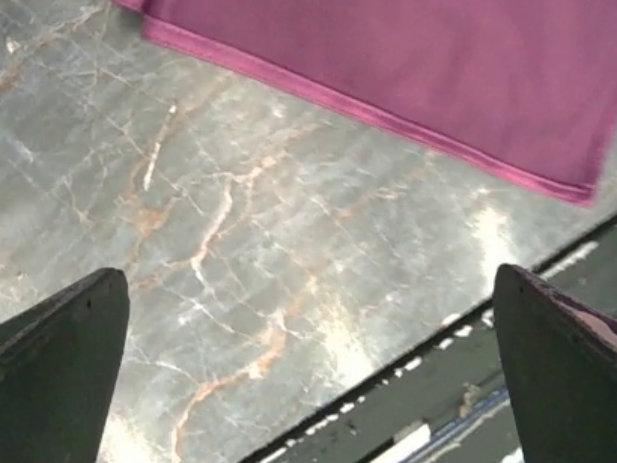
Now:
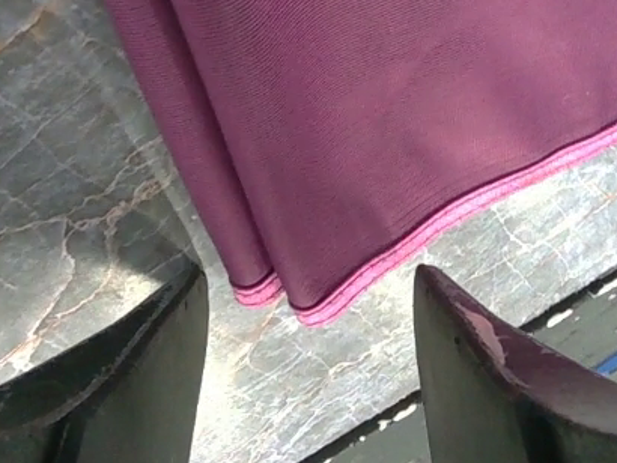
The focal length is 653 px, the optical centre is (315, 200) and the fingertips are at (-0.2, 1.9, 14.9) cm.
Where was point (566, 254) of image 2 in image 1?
[507, 242]
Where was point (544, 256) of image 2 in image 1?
[491, 242]
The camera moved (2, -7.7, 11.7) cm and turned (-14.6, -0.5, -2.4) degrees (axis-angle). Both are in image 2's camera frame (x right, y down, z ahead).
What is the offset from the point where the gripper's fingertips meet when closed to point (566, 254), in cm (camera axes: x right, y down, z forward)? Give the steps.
In image 1: (507, 242)
Lens distortion: small
Without the rotation = (507, 242) rotated by (14.6, 0.5, 2.4) degrees = (518, 82)
Parallax in y = 82 - 254 = -172 px
Pixels from centre = 82 - 200 = -118 px
Depth = (focal length × move down - pixels from centre × move ahead) / parallax = (653 × (-7.7) - (-118) × 11.7) / (-172) = (-5028.1 - (-1380.6)) / (-172) = -3647.5 / (-172) = 21.2 cm
Right of the camera = (x - centre x) × depth / focal length = (566 - 315) × 21.2 / 653 = 8.1 cm
Down from the camera = (y - centre y) × depth / focal length = (254 - 200) × 21.2 / 653 = 1.8 cm
Offset = (right, down, depth) - fingertips = (8.1, 1.8, 21.2) - (-0.2, 1.9, 14.9) = (8.3, -0.1, 6.3) cm
Is that point where the fingertips would close? no
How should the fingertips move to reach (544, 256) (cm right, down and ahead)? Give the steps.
In image 1: (491, 242)
Lens distortion: small
Without the rotation = (491, 242) rotated by (14.6, 0.5, 2.4) degrees = (501, 82)
Parallax in y = 82 - 256 = -174 px
Pixels from centre = 82 - 200 = -118 px
Depth = (focal length × move down - pixels from centre × move ahead) / parallax = (653 × (-7.7) - (-118) × 11.7) / (-174) = (-5028.1 - (-1380.6)) / (-174) = -3647.5 / (-174) = 21.0 cm
Right of the camera = (x - centre x) × depth / focal length = (544 - 315) × 21.0 / 653 = 7.4 cm
Down from the camera = (y - centre y) × depth / focal length = (256 - 200) × 21.0 / 653 = 1.8 cm
Offset = (right, down, depth) - fingertips = (7.4, 1.8, 21.0) - (-0.2, 1.9, 14.9) = (7.6, -0.1, 6.1) cm
Is that point where the fingertips would close? no
